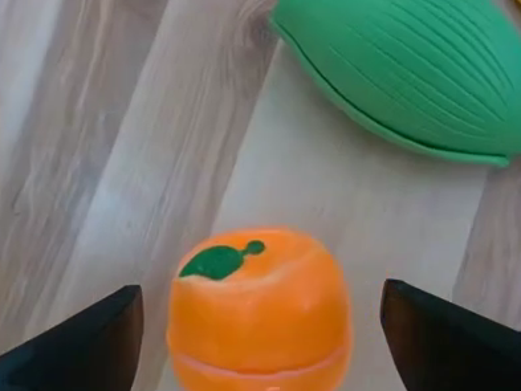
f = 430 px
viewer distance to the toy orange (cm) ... 10.3
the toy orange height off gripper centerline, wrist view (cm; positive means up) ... -0.5
